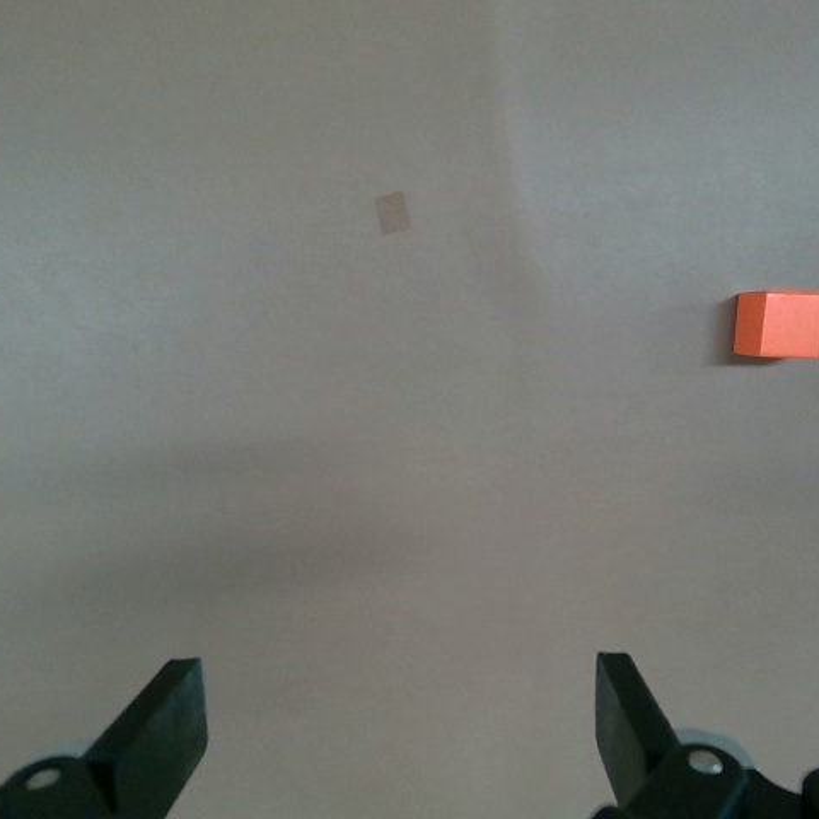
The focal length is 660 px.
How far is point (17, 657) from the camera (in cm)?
57.3
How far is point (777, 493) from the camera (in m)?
0.56
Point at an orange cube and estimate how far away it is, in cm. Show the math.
Location: (778, 323)
Edges: (781, 290), (781, 357)
Size in the image = 357 − 290 = 67 px
Real size ≈ 5.0 cm
Distance from the camera = focal length × real size / size in the image = 660 × 5.0 / 67 = 49.3 cm
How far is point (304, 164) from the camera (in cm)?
51.2
